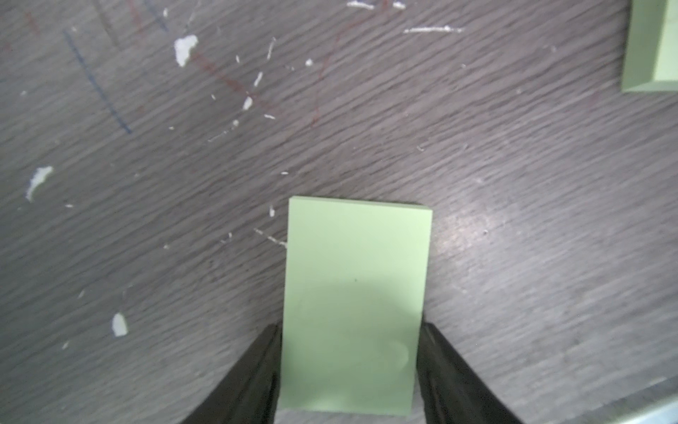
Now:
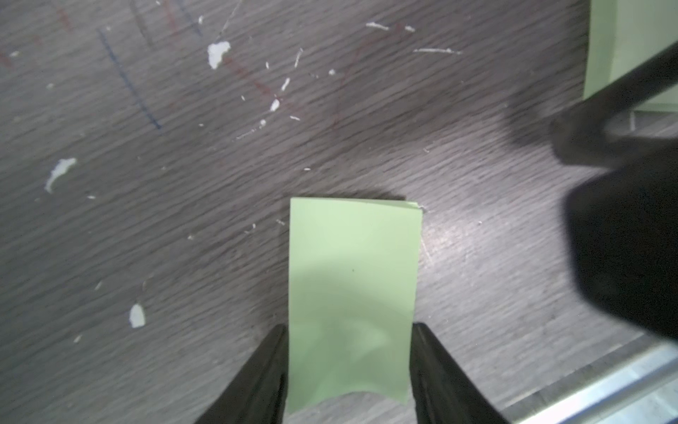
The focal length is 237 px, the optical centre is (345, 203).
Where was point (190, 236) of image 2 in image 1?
[165, 246]
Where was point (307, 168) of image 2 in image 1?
[285, 171]
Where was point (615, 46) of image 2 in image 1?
[669, 7]
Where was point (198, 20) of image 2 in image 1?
[163, 13]
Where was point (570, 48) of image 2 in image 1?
[607, 15]
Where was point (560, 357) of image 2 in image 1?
[585, 388]
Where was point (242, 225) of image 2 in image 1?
[218, 234]
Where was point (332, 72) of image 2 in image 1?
[309, 63]
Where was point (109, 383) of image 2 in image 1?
[97, 388]
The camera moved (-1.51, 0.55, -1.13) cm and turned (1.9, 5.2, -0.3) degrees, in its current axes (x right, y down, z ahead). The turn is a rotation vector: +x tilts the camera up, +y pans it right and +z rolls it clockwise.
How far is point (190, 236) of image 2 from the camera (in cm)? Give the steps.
Match in image 1: (165, 246)
Lens distortion: small
Corrected for the turn = (165, 246) rotated by (-1.9, -5.2, 0.3) degrees = (127, 257)
Parallax in x = 127 − 190 = -63 px
Pixels from centre = 127 − 345 = -218 px
Depth = (focal length × move right − pixels from centre × move ahead) ÷ parallax = (237 × (-1.51) − (-218) × (-1.13)) ÷ (-63) = (-357.87 − 246.34) ÷ (-63) = -604.21 ÷ (-63) = 9.6 cm
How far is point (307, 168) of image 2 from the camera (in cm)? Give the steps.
Match in image 1: (285, 171)
Lens distortion: small
Corrected for the turn = (285, 171) rotated by (-1.9, -5.2, 0.3) degrees = (262, 178)
Parallax in x = 262 − 307 = -45 px
Pixels from centre = 262 − 345 = -83 px
Depth = (focal length × move right − pixels from centre × move ahead) ÷ parallax = (237 × (-1.51) − (-83) × (-1.13)) ÷ (-45) = (-357.87 − 93.79) ÷ (-45) = -451.66 ÷ (-45) = 10.0 cm
